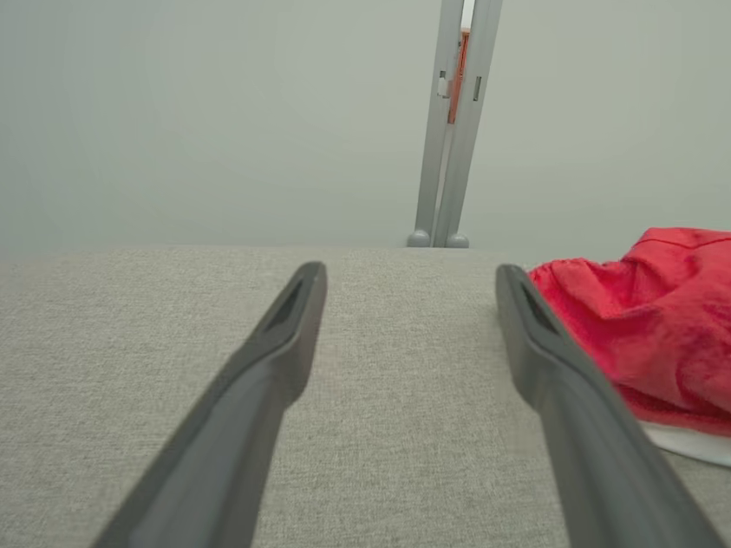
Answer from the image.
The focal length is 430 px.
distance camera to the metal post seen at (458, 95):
0.628 metres.
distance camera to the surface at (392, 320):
0.312 metres.
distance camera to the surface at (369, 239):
0.757 metres.
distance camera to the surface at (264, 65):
0.593 metres.
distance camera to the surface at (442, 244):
0.766 metres.
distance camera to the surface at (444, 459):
0.218 metres.
